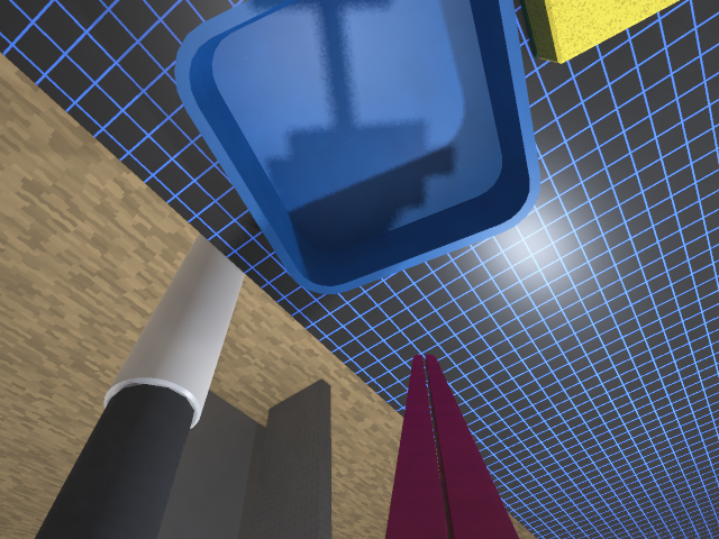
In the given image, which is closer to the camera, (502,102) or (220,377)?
(502,102)

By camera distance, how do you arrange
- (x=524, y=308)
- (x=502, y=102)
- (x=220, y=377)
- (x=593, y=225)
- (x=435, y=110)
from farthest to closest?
(x=220, y=377), (x=524, y=308), (x=593, y=225), (x=435, y=110), (x=502, y=102)

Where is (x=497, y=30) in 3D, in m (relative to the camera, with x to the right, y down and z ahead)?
(0.077, -0.134, 0.222)

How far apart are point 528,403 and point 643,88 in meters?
0.35

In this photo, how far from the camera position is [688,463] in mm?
578

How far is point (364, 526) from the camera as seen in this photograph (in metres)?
2.39

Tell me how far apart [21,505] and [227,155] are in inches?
105.10

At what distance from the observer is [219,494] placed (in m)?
1.44

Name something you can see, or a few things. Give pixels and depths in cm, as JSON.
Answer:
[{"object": "bin", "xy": [365, 128], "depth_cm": 28.6}]

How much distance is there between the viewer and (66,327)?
1.45 meters

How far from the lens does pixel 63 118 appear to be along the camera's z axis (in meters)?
1.08

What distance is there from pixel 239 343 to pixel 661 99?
4.858 feet

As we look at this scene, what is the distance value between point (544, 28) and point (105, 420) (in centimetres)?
44.8

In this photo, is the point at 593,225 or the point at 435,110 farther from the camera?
the point at 593,225

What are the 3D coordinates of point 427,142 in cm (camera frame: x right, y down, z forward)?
(5.0, -9.4, 29.3)

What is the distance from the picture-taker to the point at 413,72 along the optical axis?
0.27 meters

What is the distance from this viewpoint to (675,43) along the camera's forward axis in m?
0.27

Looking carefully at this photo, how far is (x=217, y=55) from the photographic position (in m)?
0.26
